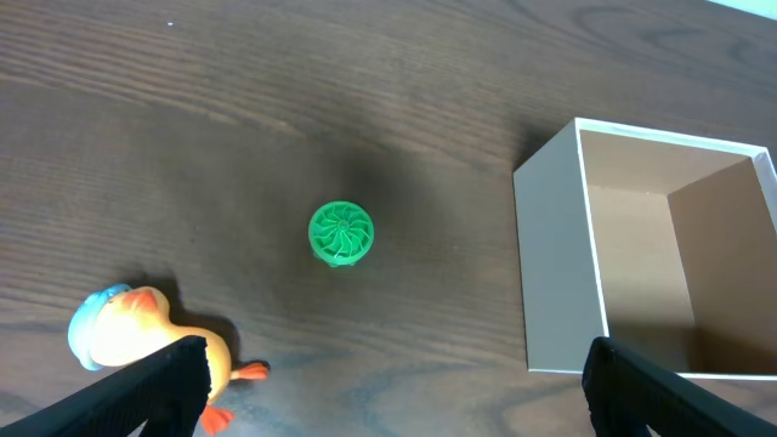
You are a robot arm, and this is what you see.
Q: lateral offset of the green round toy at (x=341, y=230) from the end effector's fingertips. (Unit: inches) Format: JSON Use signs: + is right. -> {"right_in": -1.5}
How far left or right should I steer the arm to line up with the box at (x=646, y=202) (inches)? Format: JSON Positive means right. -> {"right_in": 10.7}
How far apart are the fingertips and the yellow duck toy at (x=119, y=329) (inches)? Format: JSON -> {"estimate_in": 9.0}
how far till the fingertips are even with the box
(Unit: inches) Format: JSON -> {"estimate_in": 12.3}
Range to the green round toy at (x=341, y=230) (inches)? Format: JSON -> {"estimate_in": 12.1}
